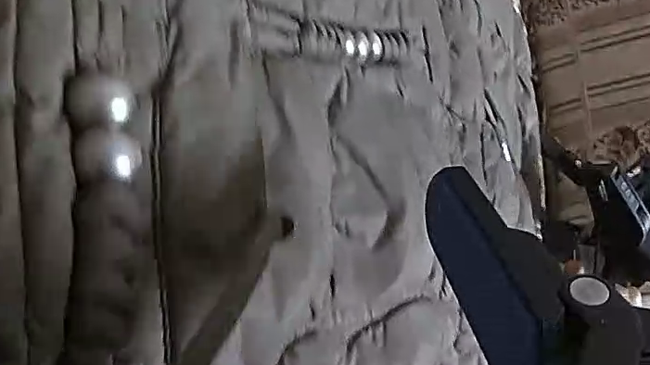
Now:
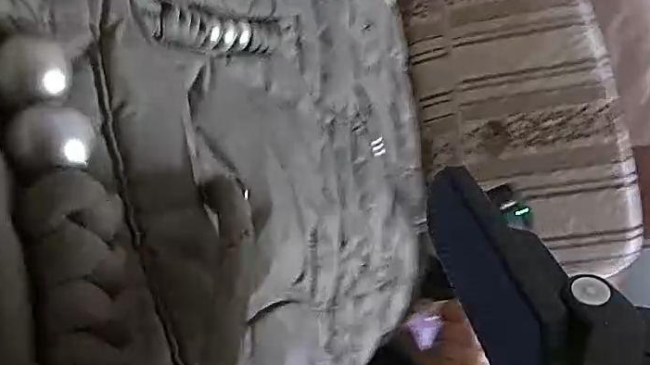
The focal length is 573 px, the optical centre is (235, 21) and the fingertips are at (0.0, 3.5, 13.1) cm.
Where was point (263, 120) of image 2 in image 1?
[398, 127]
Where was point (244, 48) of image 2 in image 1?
[377, 60]
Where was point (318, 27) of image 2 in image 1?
[446, 37]
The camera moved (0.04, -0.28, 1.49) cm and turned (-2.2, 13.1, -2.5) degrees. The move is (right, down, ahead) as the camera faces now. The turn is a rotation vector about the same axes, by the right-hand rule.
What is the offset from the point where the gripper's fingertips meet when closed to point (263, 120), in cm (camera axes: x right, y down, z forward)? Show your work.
Match in image 1: (398, 127)
Lens distortion: too large to triangulate
Estimated depth ≈ 20.0 cm
Right of the camera = (x - centre x) · depth / focal length = (263 - 235) · 20.0 / 573 = 1.0 cm
Down from the camera = (y - centre y) · depth / focal length = (120 - 21) · 20.0 / 573 = 3.5 cm
From the fingertips = (right, down, depth) - fingertips = (1.0, 3.5, 20.0) - (0.0, 3.5, 13.1) = (1.0, 0.0, 6.9) cm
Would the fingertips close on that exact spot? no
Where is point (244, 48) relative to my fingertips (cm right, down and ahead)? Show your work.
Match in image 1: (377, 60)
Lens distortion: too large to triangulate
Estimated depth ≈ 19.7 cm
Right of the camera = (x - centre x) · depth / focal length = (244 - 235) · 19.7 / 573 = 0.3 cm
Down from the camera = (y - centre y) · depth / focal length = (48 - 21) · 19.7 / 573 = 0.9 cm
From the fingertips = (right, down, depth) - fingertips = (0.3, 0.9, 19.7) - (0.0, 3.5, 13.1) = (0.3, -2.6, 6.6) cm
Would the fingertips close on that exact spot? no
